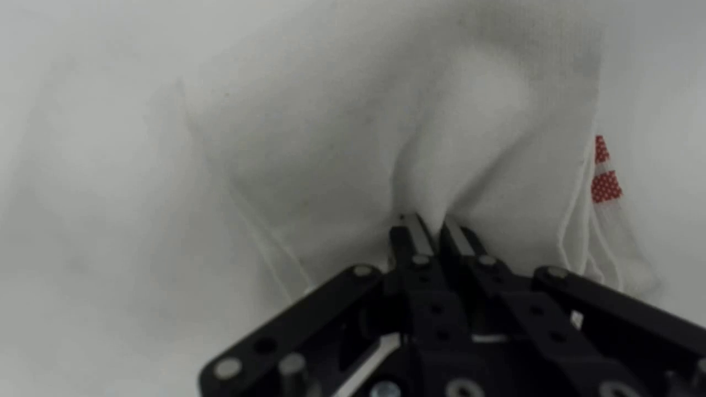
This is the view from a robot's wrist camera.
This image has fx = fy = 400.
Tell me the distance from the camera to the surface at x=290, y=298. I'd estimate 18.5 cm.
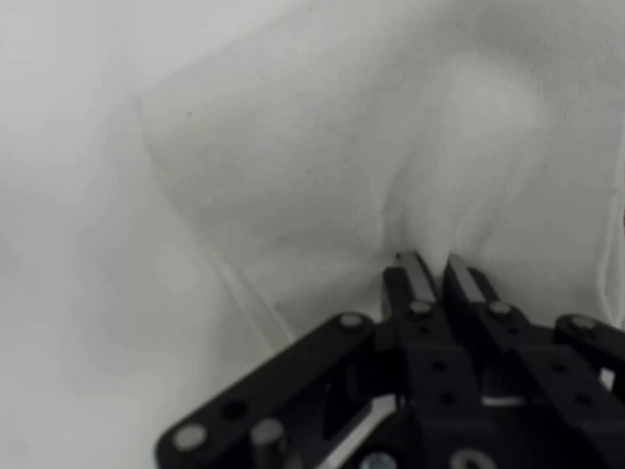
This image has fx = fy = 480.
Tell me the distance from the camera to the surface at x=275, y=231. I'd estimate 17.2 cm.
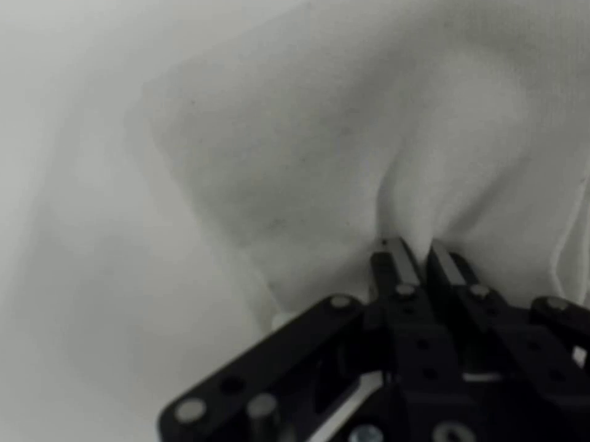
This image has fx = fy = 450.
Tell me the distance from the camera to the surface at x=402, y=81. I'd estimate 15.1 cm.
